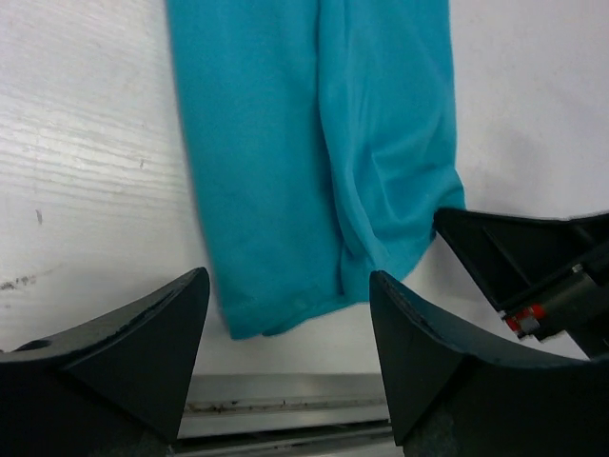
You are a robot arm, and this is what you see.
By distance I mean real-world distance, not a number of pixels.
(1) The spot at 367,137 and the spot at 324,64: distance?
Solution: 0.049 m
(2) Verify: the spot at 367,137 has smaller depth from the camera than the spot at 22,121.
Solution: no
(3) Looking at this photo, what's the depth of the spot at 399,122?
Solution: 0.238 m
